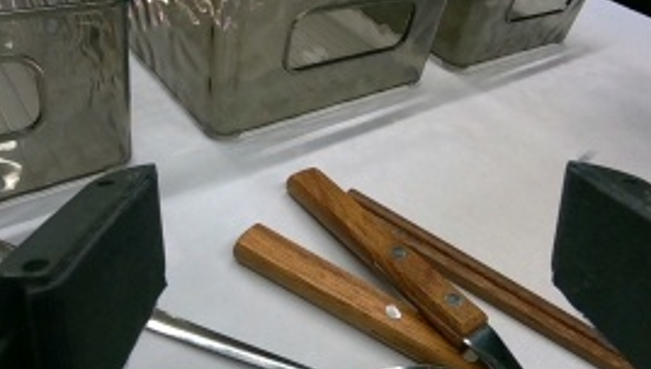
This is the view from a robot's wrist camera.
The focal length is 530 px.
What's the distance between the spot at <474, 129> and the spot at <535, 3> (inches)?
4.9 inches
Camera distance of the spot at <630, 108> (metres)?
0.358 metres
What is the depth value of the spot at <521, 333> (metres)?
0.198 metres
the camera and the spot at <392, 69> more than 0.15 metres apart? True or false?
True
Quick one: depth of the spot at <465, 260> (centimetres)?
21.4 centimetres
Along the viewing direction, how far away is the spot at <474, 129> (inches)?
11.9 inches
